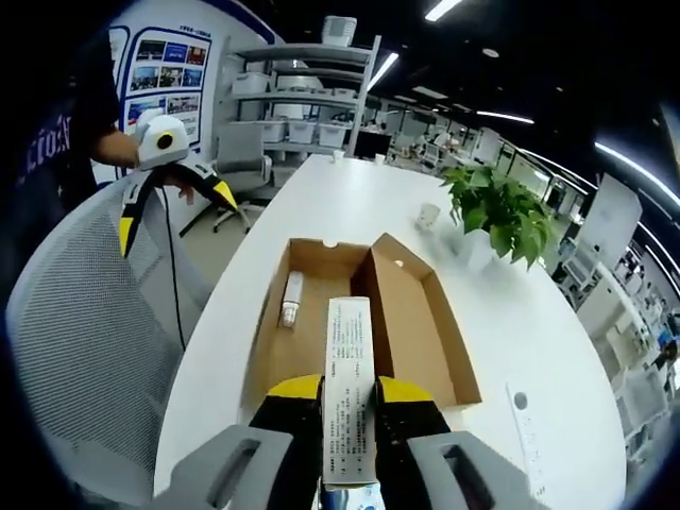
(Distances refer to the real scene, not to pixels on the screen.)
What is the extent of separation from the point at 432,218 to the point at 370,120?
20.080ft

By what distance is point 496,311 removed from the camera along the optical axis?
18.84 inches

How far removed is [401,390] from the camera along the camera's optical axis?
3.66 inches

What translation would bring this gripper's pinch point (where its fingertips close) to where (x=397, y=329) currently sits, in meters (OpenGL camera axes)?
(0.052, -0.022, -0.165)

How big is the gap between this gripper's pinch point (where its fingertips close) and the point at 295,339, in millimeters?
234

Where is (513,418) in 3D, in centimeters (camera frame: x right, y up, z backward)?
(29.4, -26.4, -26.1)

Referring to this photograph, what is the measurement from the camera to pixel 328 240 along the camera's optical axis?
1.875 feet

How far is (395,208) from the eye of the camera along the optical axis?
2.736ft

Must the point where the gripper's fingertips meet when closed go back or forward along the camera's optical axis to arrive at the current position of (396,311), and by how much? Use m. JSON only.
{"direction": "forward", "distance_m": 0.194}

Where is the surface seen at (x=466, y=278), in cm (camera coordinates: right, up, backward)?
(31.8, -1.7, -56.0)

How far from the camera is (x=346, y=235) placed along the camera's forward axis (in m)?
0.610

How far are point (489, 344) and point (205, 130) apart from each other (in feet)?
8.240

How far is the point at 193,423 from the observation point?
19.1cm

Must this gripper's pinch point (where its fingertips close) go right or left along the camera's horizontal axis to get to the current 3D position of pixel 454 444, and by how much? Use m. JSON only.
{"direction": "right", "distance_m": 0.020}

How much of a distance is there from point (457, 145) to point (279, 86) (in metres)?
5.093

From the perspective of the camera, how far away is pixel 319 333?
353mm

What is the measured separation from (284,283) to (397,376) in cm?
24.0

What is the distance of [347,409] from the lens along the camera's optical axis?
0.315 feet

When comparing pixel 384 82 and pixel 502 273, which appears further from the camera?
pixel 384 82

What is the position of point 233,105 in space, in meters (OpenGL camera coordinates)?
(-1.320, 1.867, -1.724)

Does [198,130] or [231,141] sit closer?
[198,130]

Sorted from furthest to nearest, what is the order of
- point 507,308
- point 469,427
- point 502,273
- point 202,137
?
1. point 202,137
2. point 502,273
3. point 507,308
4. point 469,427

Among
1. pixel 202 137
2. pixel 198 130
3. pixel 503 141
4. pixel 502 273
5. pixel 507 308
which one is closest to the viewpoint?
pixel 507 308

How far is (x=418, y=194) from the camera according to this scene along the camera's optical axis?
106.1 centimetres

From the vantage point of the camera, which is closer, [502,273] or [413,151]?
[502,273]

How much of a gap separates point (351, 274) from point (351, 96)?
10.615ft

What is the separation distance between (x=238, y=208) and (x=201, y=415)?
82.69 inches
